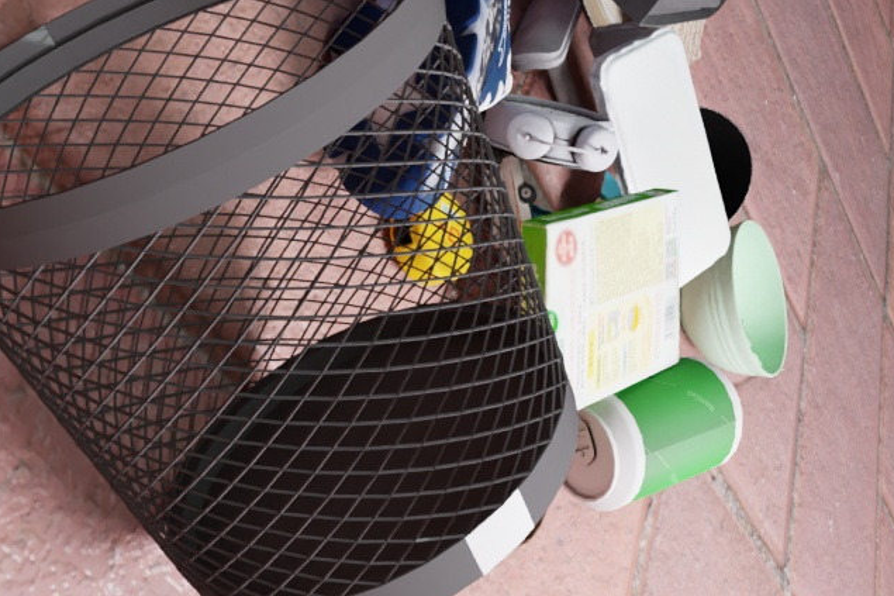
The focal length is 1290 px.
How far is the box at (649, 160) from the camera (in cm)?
106.4
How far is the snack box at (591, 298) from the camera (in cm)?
89.7
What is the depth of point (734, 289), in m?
1.198
